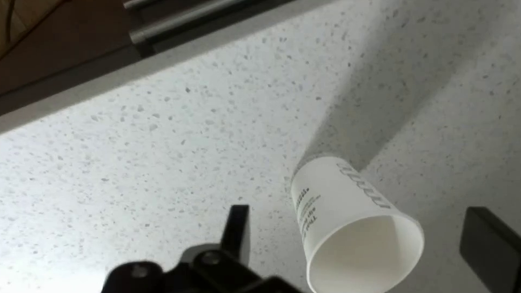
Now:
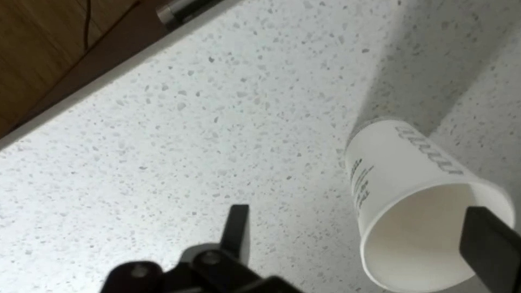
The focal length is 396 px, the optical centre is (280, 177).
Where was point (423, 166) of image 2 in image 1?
[361, 200]
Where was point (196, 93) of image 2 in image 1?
[169, 117]
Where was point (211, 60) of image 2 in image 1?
[187, 90]
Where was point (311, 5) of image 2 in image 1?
[280, 56]
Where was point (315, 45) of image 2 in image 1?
[278, 89]
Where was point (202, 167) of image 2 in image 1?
[163, 183]
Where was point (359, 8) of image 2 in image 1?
[318, 64]
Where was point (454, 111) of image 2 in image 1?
[381, 154]
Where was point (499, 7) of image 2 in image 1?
[421, 78]
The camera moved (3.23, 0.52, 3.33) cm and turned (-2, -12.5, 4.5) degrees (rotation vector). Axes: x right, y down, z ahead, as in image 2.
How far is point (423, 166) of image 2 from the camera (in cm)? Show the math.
In image 1: (361, 200)
Lens distortion: small
With the camera's turn undone = (361, 200) rotated by (2, 12.5, -4.5) degrees = (458, 177)
Disparity in x = 458 − 423 = 35 px
Pixels from centre = 458 − 280 = 178 px
Depth = (focal length × move right − pixels from centre × move ahead) / disparity = (396 × 3.23 − 178 × 3.33) / 35 = (1279.08 − 592.74) / 35 = 686.34 / 35 = 19.6 cm
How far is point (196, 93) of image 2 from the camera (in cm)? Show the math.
In image 1: (169, 117)
Lens distortion: small
With the camera's turn undone = (169, 117) rotated by (2, 12.5, -4.5) degrees = (253, 111)
Disparity in x = 253 − 196 = 57 px
Pixels from centre = 253 − 280 = -27 px
Depth = (focal length × move right − pixels from centre × move ahead) / disparity = (396 × 3.23 − (-27) × 3.33) / 57 = (1279.08 − (-89.91)) / 57 = 1368.99 / 57 = 24.0 cm
